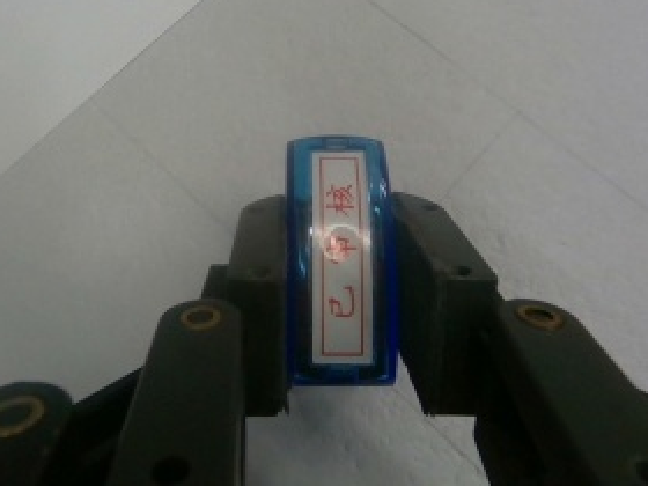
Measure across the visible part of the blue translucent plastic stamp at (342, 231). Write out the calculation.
Real size ~ 4.5 cm
Edge pixels: (342, 137), (342, 383)
Size in the image = 383 - 137 = 246 px
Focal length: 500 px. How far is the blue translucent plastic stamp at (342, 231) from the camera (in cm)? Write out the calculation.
Depth = focal length * real size / size in the image = 500 * 4.5 / 246 = 9.1 cm
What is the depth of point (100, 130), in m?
0.16
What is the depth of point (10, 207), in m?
0.15
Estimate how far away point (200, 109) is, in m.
0.16
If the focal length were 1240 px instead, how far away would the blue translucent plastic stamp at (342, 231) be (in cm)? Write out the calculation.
Depth = focal length * real size / size in the image = 1240 * 4.5 / 246 = 22.7 cm
